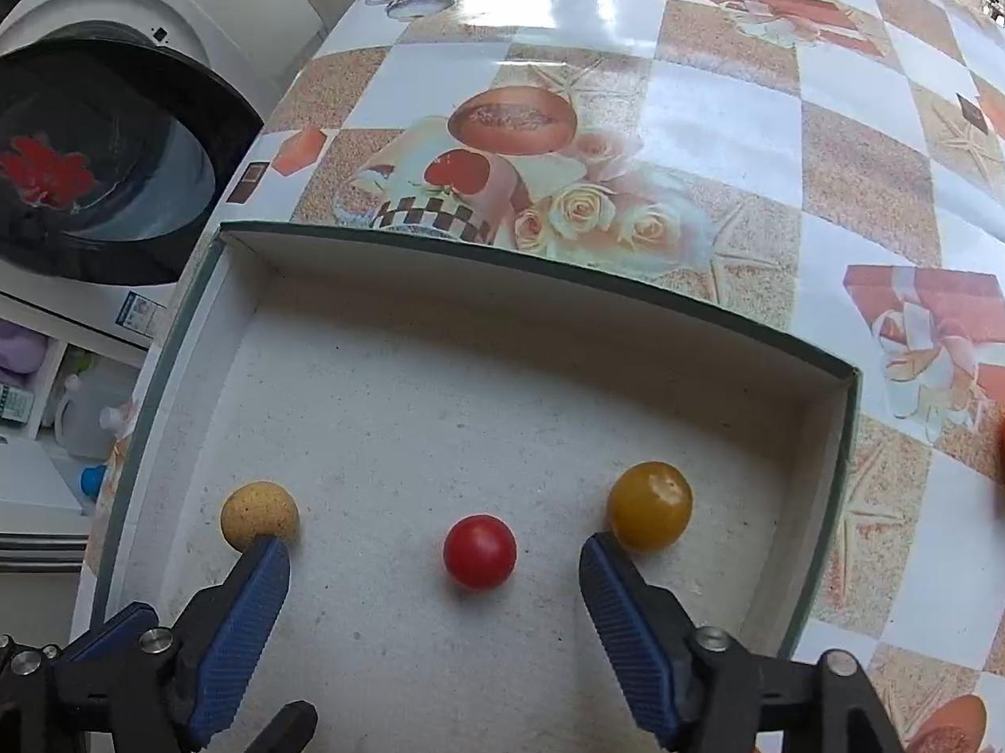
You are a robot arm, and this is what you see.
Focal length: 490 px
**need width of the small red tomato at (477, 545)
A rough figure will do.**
2 cm

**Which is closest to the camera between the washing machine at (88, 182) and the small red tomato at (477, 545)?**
the small red tomato

